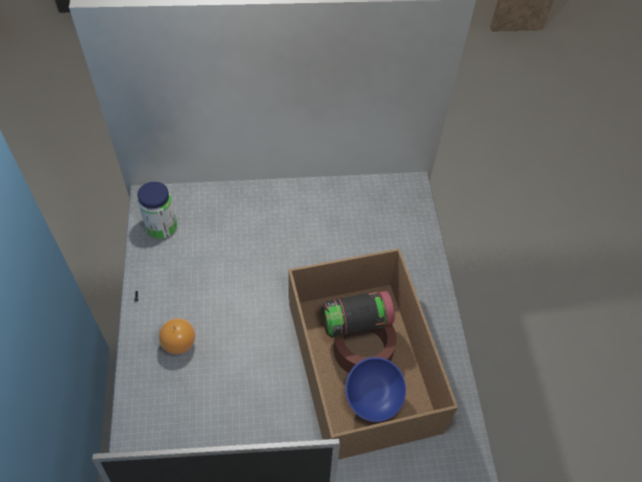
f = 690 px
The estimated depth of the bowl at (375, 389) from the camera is 115.2cm.
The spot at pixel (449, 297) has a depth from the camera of 129.3cm.
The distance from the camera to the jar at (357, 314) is 114.2cm.
